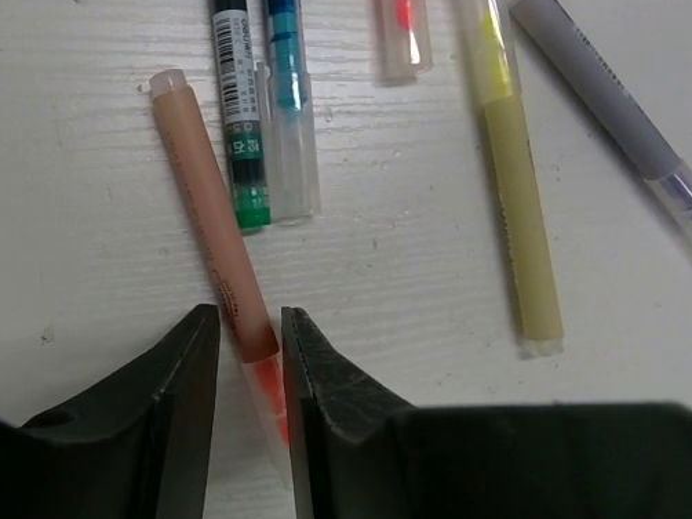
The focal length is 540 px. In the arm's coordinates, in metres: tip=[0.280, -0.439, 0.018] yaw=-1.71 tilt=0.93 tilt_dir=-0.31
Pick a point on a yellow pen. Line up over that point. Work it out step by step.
Yellow pen: pixel (490, 49)
Going straight down, the gripper lands at: (247, 316)
Error right in the picture ≈ 0.075 m
Error up in the picture ≈ 0.080 m
Picture right, in the arm's axes = (cos(yaw), sin(yaw)) = (cos(-1.71), sin(-1.71)) = (-0.139, -0.990)
Picture up, in the arm's axes = (-sin(yaw), cos(yaw)) = (0.990, -0.139)
Move = error right * picture right + error up * picture up = 0.075 * (-0.139, -0.990) + 0.080 * (0.990, -0.139) = (0.069, -0.085) m
New position = tip + move = (0.280, -0.439) + (0.069, -0.085) = (0.349, -0.524) m
Distance to move = sqrt(0.069^2 + (-0.085)^2) = 0.109 m
Lined up before the move (within 0.02 m)? 0.109 >= 0.02, so no
